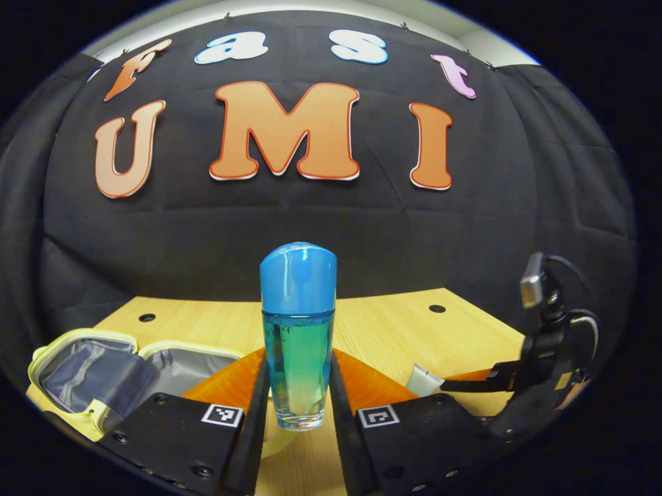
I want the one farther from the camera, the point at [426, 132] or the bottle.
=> It would be the point at [426, 132].
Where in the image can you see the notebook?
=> I don't see a notebook.
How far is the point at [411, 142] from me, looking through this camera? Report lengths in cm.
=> It's about 57.3 centimeters away.
